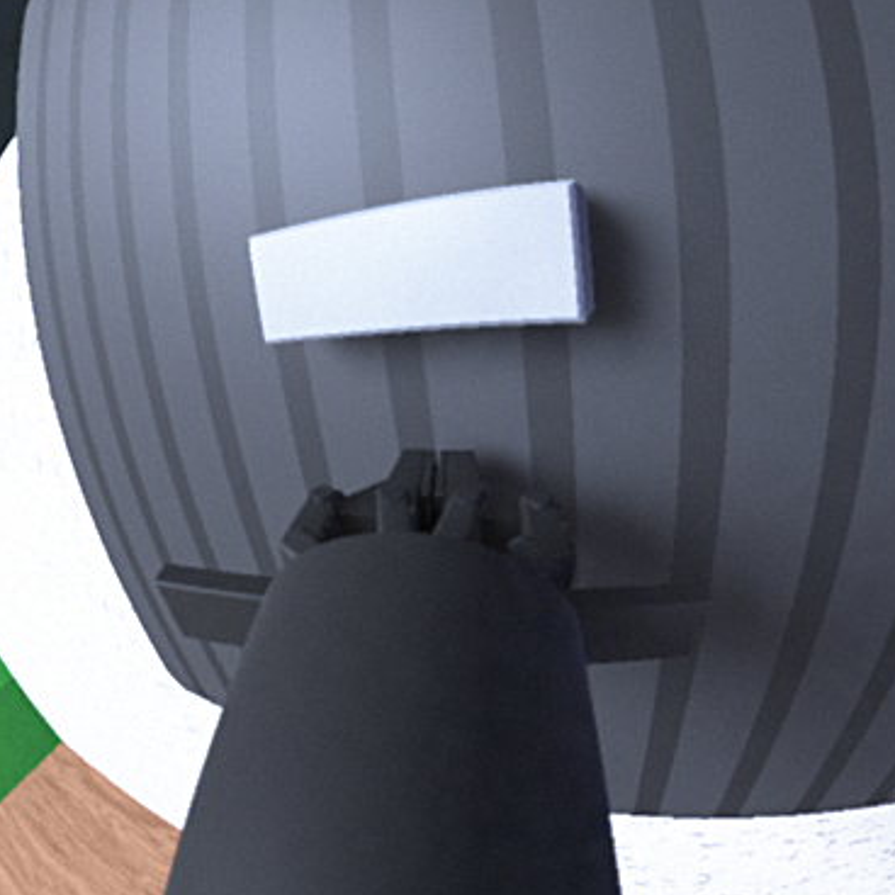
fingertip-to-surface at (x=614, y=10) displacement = right 4.1 cm, up 11.4 cm, forward 1.0 cm
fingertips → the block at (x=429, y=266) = 5.6 cm
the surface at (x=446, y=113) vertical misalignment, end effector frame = up 8.9 cm
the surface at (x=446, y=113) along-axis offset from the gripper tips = 1.9 cm
